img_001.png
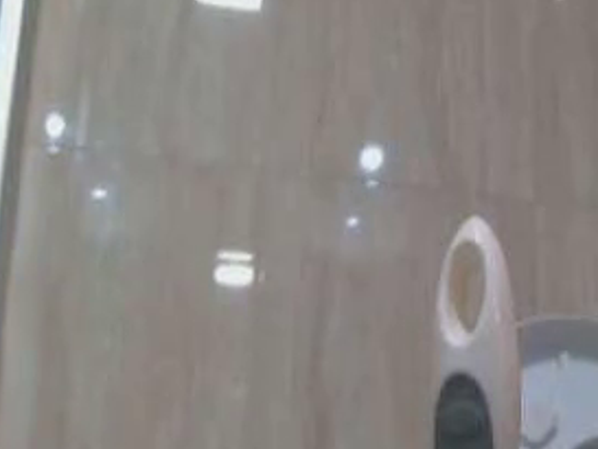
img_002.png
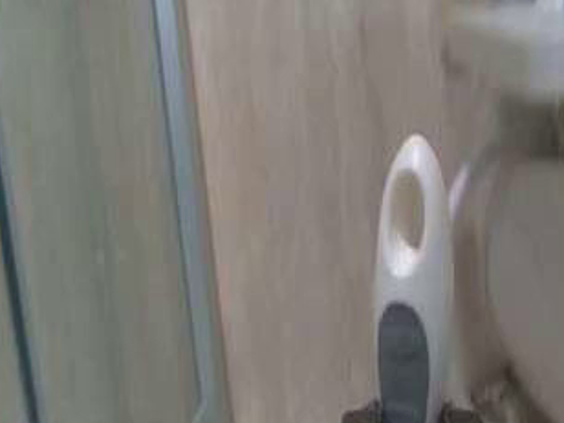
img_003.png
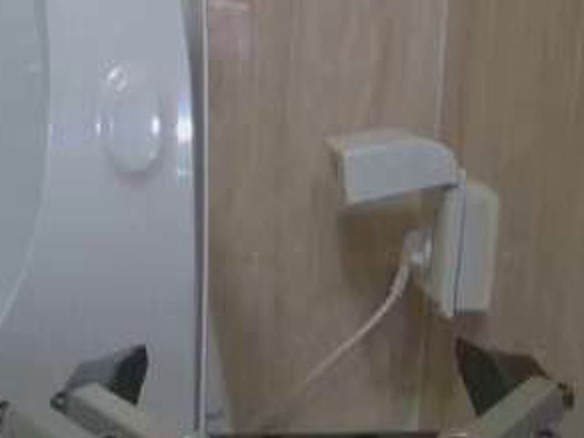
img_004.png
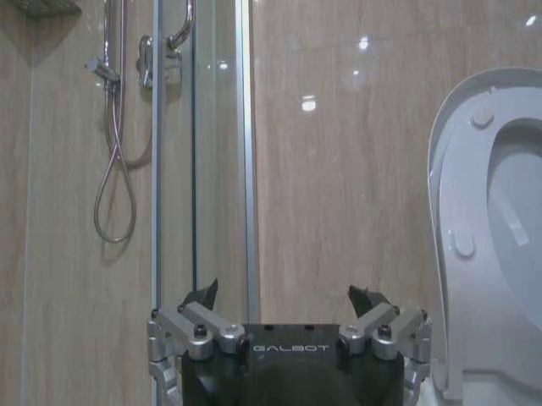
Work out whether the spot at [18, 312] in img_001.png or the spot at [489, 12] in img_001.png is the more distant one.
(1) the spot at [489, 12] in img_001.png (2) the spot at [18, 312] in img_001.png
(1) the spot at [489, 12] in img_001.png
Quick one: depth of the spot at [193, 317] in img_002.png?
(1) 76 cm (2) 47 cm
(1) 76 cm
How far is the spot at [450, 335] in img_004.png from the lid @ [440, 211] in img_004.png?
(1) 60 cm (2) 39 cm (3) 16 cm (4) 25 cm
(3) 16 cm
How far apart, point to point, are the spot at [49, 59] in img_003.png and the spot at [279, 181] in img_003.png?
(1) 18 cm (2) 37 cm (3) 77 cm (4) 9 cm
(2) 37 cm
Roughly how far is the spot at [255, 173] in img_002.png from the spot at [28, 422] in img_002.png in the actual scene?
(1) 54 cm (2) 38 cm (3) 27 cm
(2) 38 cm
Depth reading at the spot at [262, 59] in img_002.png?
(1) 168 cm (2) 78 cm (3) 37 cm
(2) 78 cm
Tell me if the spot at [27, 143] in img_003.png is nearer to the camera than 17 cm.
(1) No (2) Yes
(1) No
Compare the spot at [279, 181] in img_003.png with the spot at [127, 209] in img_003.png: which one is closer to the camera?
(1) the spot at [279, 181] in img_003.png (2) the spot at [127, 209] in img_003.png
(2) the spot at [127, 209] in img_003.png
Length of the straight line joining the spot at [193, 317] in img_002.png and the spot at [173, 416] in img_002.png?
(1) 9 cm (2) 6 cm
(1) 9 cm
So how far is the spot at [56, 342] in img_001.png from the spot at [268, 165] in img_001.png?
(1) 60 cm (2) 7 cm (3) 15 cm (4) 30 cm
(4) 30 cm
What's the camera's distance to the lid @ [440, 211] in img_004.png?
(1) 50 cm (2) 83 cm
(1) 50 cm
